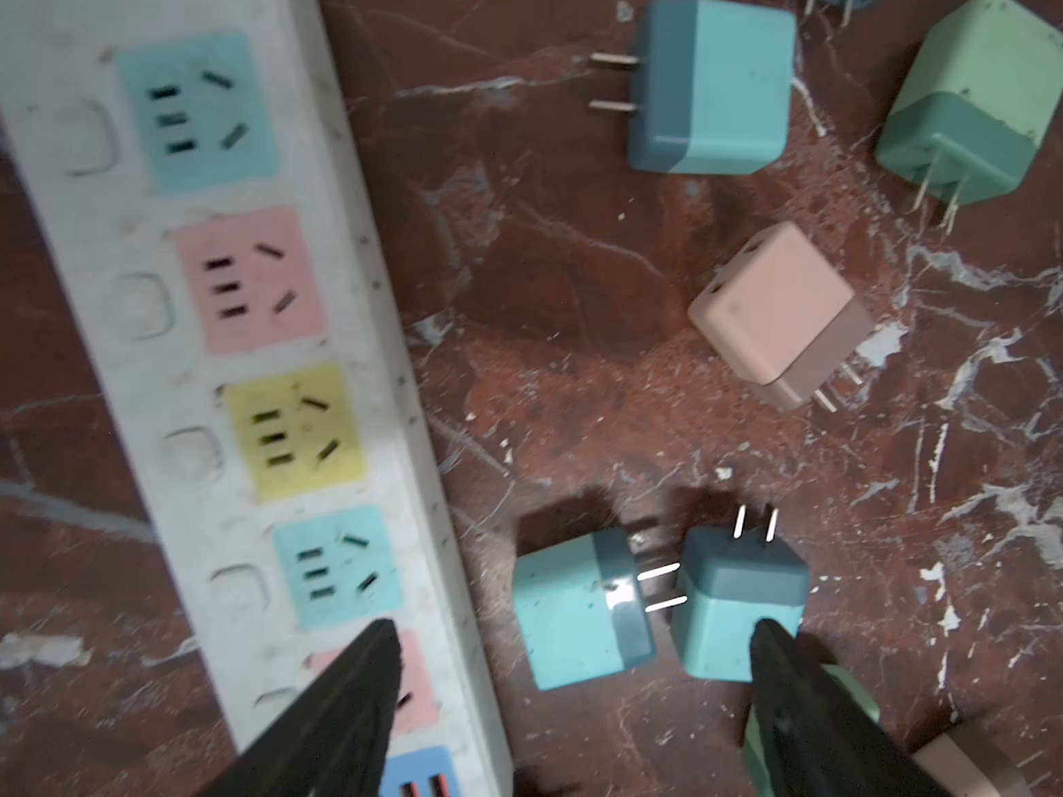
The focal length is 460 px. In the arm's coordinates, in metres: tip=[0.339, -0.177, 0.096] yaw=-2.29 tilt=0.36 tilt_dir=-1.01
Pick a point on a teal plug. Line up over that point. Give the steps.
Teal plug: at (579, 620)
Going straight down, the gripper lands at: (552, 494)
Gap right in the image ≈ 0.008 m
Gap up in the image ≈ -0.033 m
Image right, in the arm's axes = (cos(yaw), sin(yaw)) = (cos(-2.29), sin(-2.29)) = (-0.659, -0.752)
Image up, in the arm's axes = (-sin(yaw), cos(yaw)) = (0.752, -0.659)
Move = gap right × image right + gap up × image up = 0.008 × (-0.659, -0.752) + (-0.033) × (0.752, -0.659) = (-0.030, 0.016) m
Target = tip + move = (0.339, -0.177) + (-0.030, 0.016) = (0.309, -0.161) m
Length of the move = √((-0.030)² + 0.016²) = 0.034 m
Lined up to begin with (within 0.02 m)? 0.034 ≥ 0.02, so no
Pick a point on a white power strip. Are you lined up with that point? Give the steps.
White power strip: at (262, 345)
Going straight down, the gripper lands at: (552, 494)
Gap right in the image ≈ -0.085 m
Gap up in the image ≈ 0.056 m
Image right, in the arm's axes = (cos(yaw), sin(yaw)) = (cos(-2.29), sin(-2.29)) = (-0.659, -0.752)
Image up, in the arm's axes = (-sin(yaw), cos(yaw)) = (0.752, -0.659)
Move = gap right × image right + gap up × image up = -0.085 × (-0.659, -0.752) + 0.056 × (0.752, -0.659) = (0.098, 0.027) m
Target = tip + move = (0.339, -0.177) + (0.098, 0.027) = (0.437, -0.150) m
Length of the move = √(0.098² + 0.027²) = 0.102 m
Lined up (within 0.02 m)? 0.102 ≥ 0.02, so no
